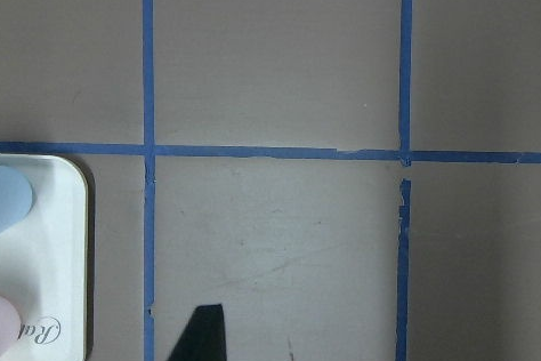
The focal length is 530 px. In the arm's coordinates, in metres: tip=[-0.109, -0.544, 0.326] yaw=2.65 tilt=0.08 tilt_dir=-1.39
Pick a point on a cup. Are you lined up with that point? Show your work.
Cup: at (2, 190)
Going straight down, the gripper lands at: (374, 170)
Gap right in the picture ≈ -0.324 m
Gap up in the picture ≈ -0.011 m
Picture right, in the arm's axes = (cos(yaw), sin(yaw)) = (cos(2.65), sin(2.65)) = (-0.882, 0.472)
Picture up, in the arm's axes = (-sin(yaw), cos(yaw)) = (-0.472, -0.882)
Move = gap right * picture right + gap up * picture up = -0.324 * (-0.882, 0.472) + (-0.011) * (-0.472, -0.882) = (0.291, -0.143) m
New position = tip + move = (-0.109, -0.544) + (0.291, -0.143) = (0.182, -0.687) m
Length of the move = sqrt(0.291^2 + (-0.143)^2) = 0.324 m
Lined up (within 0.02 m)? 0.324 >= 0.02, so no
